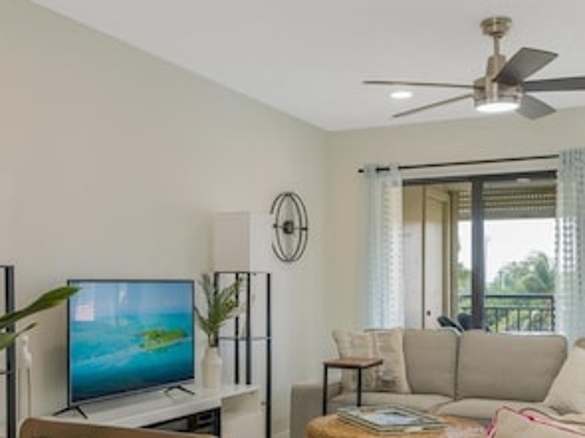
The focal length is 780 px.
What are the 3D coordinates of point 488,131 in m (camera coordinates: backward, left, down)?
(-6.45, -1.59, -0.70)

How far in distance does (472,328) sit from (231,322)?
228cm

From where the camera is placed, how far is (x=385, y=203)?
264 inches

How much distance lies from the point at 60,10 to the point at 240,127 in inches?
73.1

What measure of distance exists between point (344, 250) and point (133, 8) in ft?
11.2

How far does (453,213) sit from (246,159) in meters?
2.18

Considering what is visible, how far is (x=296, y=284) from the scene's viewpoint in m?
6.37

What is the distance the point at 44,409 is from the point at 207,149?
6.94 feet

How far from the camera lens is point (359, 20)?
13.7 feet

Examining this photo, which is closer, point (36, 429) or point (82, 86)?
point (36, 429)

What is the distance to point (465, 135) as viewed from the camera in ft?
21.5

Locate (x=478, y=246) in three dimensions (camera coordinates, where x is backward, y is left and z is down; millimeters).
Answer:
(-6587, -1566, 240)

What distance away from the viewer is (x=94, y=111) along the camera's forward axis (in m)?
4.29

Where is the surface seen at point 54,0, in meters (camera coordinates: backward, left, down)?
(-3.91, 1.15, -1.05)

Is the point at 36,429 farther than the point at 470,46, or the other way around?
the point at 470,46

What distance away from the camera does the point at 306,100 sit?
19.3ft

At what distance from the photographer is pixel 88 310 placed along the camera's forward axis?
3.92 metres

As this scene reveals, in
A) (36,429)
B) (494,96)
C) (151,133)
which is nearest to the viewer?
(36,429)

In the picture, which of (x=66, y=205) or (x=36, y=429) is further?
(x=66, y=205)

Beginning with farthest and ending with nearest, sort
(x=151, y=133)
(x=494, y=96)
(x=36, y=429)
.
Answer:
(x=151, y=133) → (x=494, y=96) → (x=36, y=429)

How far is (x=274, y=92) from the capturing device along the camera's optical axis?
18.6ft

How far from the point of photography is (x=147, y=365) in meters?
4.33

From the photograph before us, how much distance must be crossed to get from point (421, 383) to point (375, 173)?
2.00m
